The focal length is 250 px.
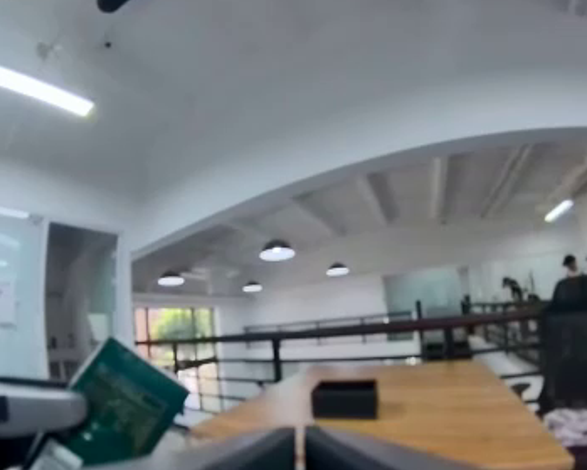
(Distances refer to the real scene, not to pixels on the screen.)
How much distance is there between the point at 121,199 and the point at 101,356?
3.827 meters

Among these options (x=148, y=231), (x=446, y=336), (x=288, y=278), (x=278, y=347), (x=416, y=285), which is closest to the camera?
(x=446, y=336)

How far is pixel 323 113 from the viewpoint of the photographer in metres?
2.161

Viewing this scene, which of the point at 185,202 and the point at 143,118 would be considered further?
the point at 143,118

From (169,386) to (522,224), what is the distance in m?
8.028

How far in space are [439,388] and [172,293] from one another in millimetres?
6897

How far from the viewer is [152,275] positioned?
6149 millimetres

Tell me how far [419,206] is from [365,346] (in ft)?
12.762

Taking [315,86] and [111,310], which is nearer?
[315,86]

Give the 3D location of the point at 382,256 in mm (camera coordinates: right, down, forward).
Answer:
(2480, 543, 6845)

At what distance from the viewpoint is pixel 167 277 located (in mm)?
5202

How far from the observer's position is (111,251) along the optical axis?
116.52 inches

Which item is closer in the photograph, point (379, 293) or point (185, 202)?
point (185, 202)

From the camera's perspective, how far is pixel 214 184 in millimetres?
2568

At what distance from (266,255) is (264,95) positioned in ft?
7.398

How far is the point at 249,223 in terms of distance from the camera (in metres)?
6.229

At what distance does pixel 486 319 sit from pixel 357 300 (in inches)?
229.39

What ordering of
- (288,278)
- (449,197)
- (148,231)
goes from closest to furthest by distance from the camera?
(148,231), (449,197), (288,278)

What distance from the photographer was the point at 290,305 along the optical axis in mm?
7617

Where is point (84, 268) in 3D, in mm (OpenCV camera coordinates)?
(-3056, 320, 3121)

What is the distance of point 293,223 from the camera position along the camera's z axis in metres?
6.498

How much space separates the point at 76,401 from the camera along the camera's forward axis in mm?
115

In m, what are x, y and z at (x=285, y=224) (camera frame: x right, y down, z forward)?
(-0.213, -0.264, 6.556)
